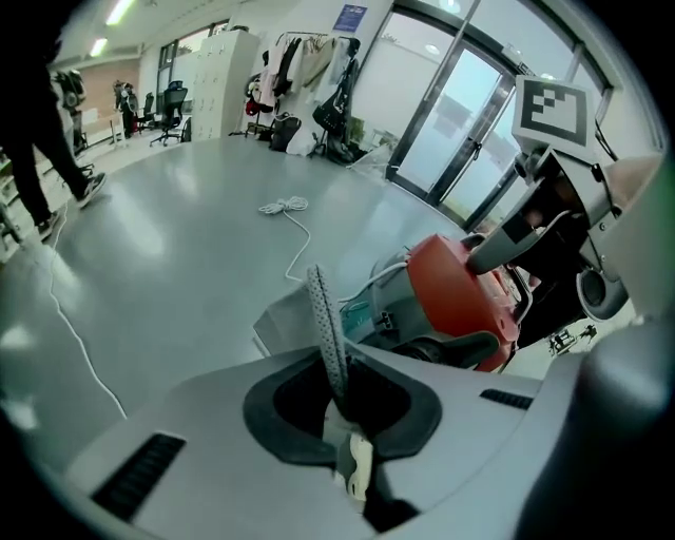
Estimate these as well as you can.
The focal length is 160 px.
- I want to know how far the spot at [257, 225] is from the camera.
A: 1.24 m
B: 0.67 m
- B
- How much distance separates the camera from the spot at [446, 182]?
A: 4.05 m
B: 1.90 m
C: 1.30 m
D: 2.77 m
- B
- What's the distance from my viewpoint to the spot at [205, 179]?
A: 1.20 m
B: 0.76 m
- B
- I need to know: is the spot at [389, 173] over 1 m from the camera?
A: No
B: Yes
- B
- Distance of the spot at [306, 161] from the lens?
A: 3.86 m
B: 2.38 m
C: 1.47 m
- C
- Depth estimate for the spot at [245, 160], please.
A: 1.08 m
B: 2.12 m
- A
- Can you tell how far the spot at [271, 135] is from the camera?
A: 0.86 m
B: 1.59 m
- B
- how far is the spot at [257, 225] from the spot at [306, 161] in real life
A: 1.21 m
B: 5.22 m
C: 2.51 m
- A
